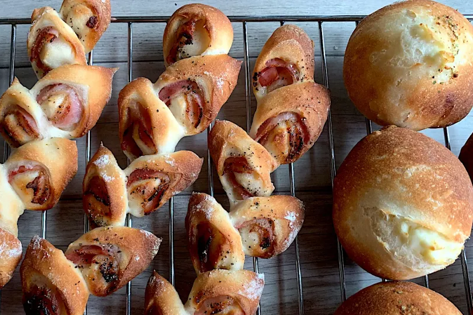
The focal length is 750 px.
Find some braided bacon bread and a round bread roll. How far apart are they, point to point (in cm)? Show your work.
Braided bacon bread: at (181, 84), depth ≈ 42.9 cm
Round bread roll: at (402, 204), depth ≈ 38.2 cm
Difference across the image ≈ 13.4 cm
Depth difference = 42.9 - 38.2 = 4.7 cm
Total distance = sqrt(difference across the image^2 + depth difference^2) = sqrt(13.4^2 + 4.7^2) = 14.2 cm
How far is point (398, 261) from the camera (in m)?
0.39
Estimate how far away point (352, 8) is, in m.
0.48
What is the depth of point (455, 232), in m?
0.38
